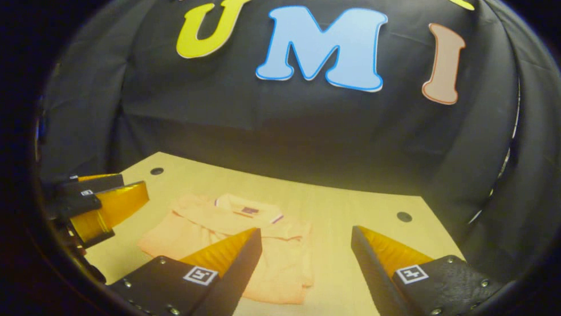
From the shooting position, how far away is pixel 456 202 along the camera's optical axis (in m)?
0.420

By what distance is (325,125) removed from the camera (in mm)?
494

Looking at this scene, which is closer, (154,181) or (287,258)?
(287,258)

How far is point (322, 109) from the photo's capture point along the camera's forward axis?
18.68 inches

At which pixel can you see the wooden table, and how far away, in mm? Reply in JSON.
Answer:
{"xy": [340, 213], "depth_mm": 459}

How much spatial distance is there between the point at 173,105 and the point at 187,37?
0.295m

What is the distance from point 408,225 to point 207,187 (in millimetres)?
602

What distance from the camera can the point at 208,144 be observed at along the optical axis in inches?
24.14

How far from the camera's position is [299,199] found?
0.515 m

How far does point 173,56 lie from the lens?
0.506m

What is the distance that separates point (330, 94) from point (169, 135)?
0.620m

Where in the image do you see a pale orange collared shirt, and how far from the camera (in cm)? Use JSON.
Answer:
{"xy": [277, 255], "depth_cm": 31.1}

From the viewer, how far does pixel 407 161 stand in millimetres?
486

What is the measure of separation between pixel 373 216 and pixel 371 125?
11.55 inches

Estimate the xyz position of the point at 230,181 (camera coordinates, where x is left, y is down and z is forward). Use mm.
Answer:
(165, 84, 575)

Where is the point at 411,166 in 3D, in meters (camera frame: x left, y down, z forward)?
(-0.430, 0.034, 0.491)

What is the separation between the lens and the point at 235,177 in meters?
0.599

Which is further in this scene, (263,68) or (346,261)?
(263,68)

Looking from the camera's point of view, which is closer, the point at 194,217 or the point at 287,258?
the point at 287,258
